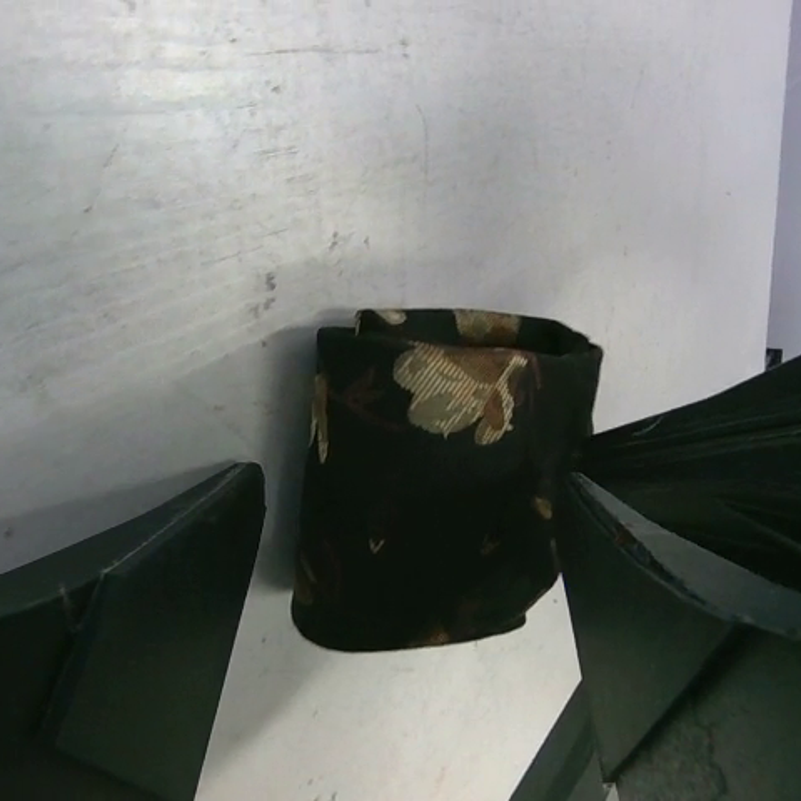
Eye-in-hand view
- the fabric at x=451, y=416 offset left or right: Right: 1.0 centimetres
